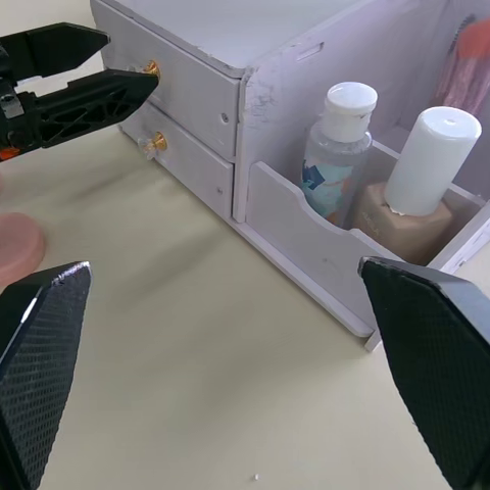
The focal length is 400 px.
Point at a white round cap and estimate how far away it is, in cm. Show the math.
Location: (349, 104)
Edges: (337, 141), (357, 83)
Span in the image = sqrt((357 - 337)**2 + (141 - 83)**2) = 61 px
Physical span ~ 2.8 cm
Depth = focal length * physical span / span in the image = 400 * 2.8 / 61 = 18.4 cm
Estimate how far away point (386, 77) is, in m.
0.27
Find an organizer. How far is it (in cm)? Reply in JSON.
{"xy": [247, 68], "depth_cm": 19.6}
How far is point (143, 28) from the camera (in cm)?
23.8
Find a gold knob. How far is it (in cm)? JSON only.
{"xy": [152, 68], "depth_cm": 24.6}
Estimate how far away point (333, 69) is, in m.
0.24
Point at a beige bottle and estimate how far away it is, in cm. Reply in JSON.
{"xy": [404, 213], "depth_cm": 19.0}
